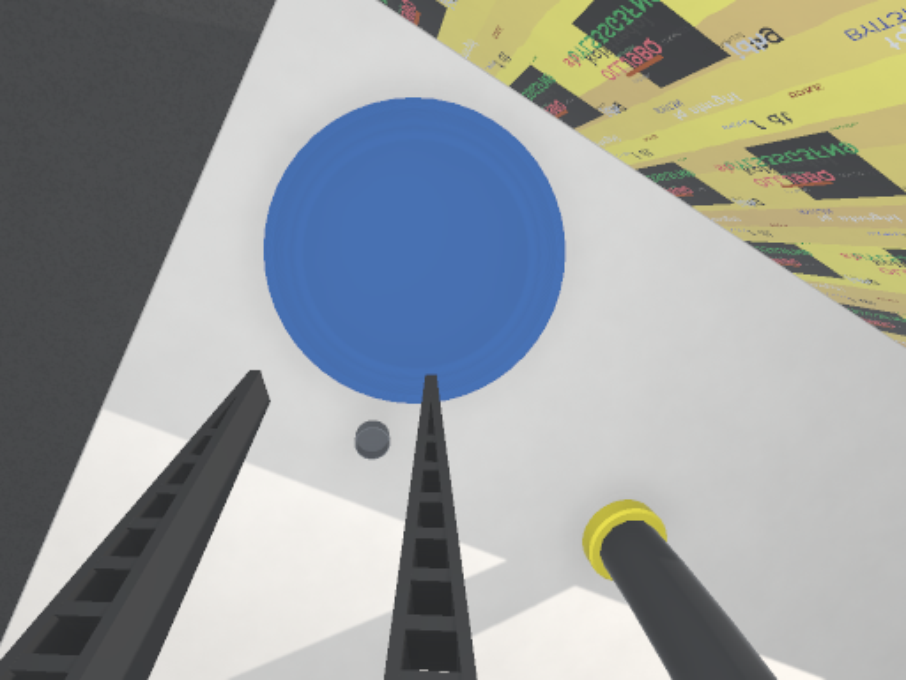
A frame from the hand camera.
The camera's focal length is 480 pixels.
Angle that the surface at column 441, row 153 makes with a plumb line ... 89 degrees
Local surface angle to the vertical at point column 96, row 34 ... 90 degrees
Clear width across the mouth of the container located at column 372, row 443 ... 31 mm
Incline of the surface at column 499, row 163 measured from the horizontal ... 25 degrees
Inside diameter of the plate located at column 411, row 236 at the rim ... 254 mm
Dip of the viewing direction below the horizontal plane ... 74 degrees
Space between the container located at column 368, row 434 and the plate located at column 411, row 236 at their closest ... 30 mm
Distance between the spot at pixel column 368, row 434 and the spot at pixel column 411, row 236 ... 190 mm
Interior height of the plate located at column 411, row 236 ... 17 mm
